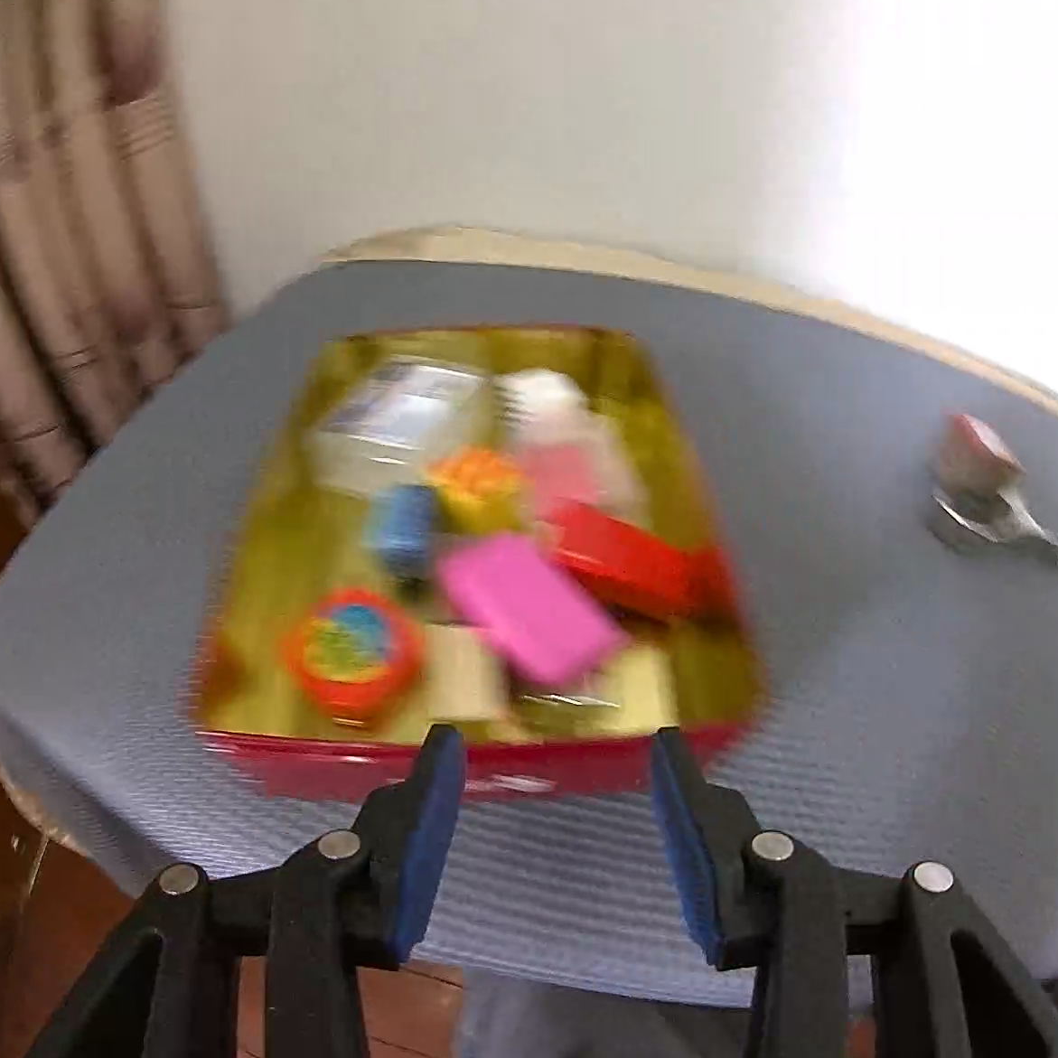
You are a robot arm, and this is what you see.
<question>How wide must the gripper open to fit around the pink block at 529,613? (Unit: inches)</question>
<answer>About 1.4 inches across.</answer>
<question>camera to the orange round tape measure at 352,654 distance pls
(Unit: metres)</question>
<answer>Roughly 0.188 metres from the viewpoint.</answer>
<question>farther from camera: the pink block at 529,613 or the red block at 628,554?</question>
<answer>I think the red block.</answer>
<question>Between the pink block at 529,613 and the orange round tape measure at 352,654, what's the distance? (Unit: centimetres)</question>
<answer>Approximately 6.6 centimetres.</answer>
